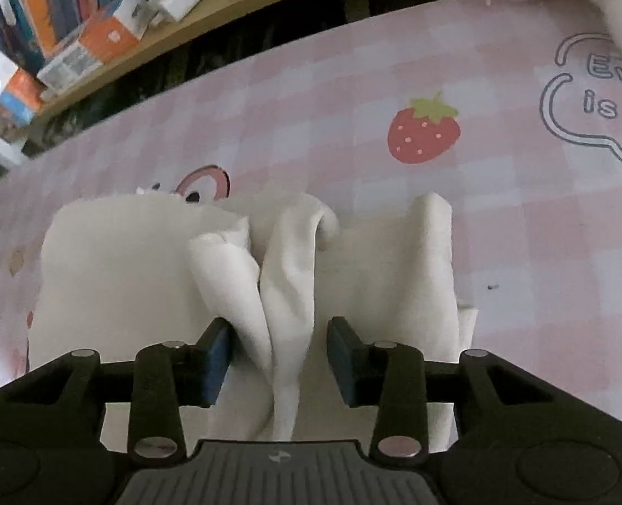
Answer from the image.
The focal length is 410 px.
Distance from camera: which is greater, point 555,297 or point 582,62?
point 582,62
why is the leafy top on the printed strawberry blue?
It isn't blue, the strawberry's leafy top is green.
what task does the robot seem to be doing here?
It seems to be handling or folding a piece of cloth laid out on a flat surface.
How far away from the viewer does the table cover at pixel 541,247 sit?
5.8 in
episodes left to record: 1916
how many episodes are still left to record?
There are 1916 episodes left to record.
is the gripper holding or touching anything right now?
The jaws are open on either side of a raised fold of white cloth, and it's not clear they're touching it.
